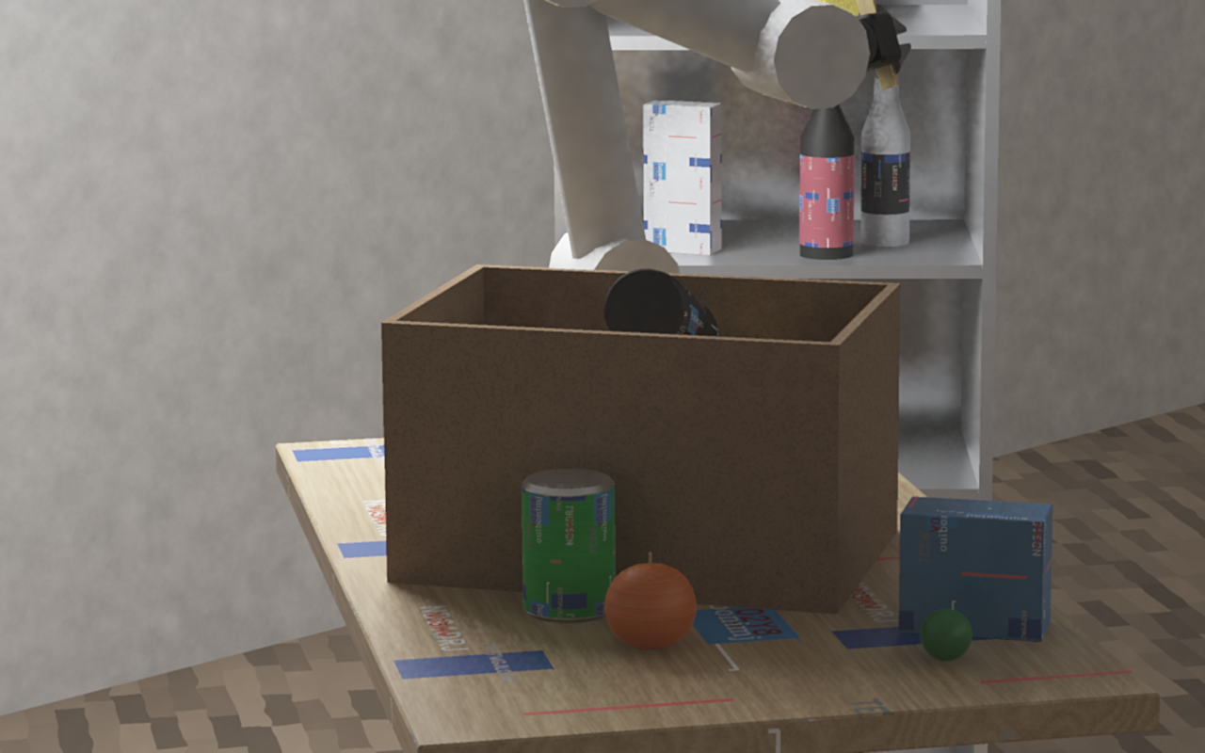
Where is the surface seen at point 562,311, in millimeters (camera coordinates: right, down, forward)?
(-35, -57, 3048)

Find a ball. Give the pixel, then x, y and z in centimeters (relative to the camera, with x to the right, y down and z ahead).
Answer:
[946,634], at (26.1, 19.6, 262.9)

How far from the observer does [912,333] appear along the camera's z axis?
4500 millimetres

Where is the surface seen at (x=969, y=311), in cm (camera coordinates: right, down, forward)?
(46.3, -8.3, 437.8)

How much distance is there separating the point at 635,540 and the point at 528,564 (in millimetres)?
99

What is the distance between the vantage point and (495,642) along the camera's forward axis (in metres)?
2.71

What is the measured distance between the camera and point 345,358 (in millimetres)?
5565

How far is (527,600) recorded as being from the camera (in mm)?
2768

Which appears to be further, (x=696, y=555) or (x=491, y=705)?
(x=696, y=555)

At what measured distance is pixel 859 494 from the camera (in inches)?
111.89

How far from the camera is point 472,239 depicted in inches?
224.86

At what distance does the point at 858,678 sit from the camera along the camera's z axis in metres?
2.61

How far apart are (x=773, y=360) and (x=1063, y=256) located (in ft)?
13.50

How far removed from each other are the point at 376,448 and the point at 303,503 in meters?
0.21

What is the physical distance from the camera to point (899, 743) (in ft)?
8.32

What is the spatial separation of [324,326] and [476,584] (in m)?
2.71
